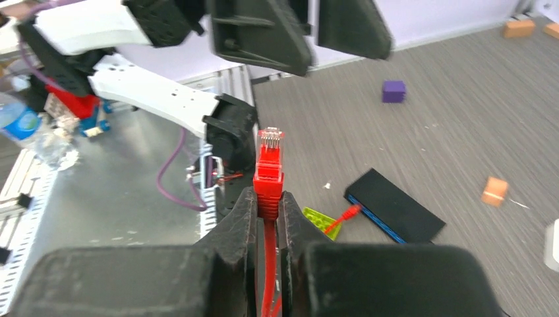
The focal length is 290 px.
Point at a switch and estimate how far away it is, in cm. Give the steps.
Pixel: (395, 206)
Edges: (354, 182), (431, 240)
Size in the image = √((431 - 354)² + (240 - 182)²) = 96 px
Real size ≈ 14.0 cm
Depth = focal length · real size / size in the image = 290 · 14.0 / 96 = 42.3 cm
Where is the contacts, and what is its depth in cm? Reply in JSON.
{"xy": [270, 136], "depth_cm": 12.2}
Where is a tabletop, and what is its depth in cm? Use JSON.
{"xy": [461, 99], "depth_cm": 56.7}
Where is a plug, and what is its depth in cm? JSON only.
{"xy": [269, 158], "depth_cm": 12.6}
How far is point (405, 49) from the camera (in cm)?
68.2
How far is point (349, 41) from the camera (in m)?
0.196
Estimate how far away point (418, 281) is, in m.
0.032
